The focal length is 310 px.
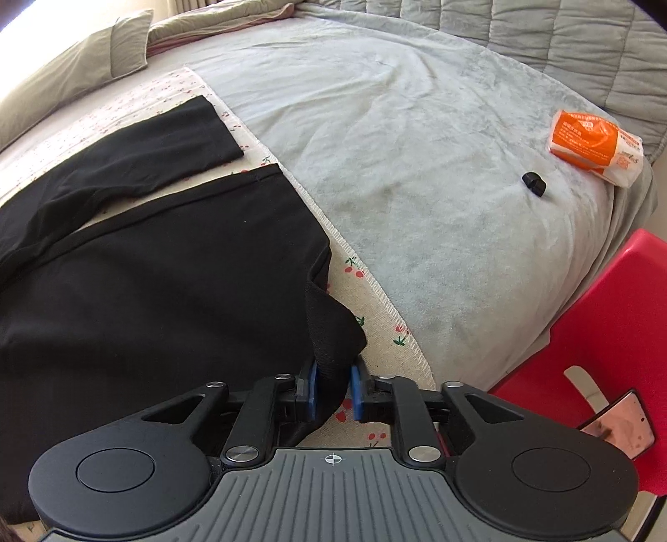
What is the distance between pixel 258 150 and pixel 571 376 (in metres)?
0.44

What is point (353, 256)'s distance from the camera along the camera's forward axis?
0.711 ft

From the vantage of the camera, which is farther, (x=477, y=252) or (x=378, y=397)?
(x=477, y=252)

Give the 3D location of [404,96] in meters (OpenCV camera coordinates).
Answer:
(0.100, -0.277, 0.377)

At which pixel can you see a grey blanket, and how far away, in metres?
[416, 167], 0.275 metres

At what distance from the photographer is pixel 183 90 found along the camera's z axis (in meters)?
0.41

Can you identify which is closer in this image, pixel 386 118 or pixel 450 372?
pixel 450 372

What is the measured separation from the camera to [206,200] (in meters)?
0.24

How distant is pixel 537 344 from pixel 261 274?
0.29m

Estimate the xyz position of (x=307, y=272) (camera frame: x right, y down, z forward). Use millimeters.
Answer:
(-18, -11, 201)

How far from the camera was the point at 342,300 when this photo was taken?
7.75 inches

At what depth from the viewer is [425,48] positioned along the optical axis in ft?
1.69

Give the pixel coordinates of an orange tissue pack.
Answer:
(596, 142)

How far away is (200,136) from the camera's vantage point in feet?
1.02

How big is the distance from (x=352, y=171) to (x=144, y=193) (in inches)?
8.01

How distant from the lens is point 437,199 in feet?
0.82

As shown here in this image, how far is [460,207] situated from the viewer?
9.65 inches

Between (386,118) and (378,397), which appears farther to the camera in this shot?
(386,118)

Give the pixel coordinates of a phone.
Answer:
(618, 421)

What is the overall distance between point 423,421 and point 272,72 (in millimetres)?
566

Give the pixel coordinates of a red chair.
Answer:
(604, 325)
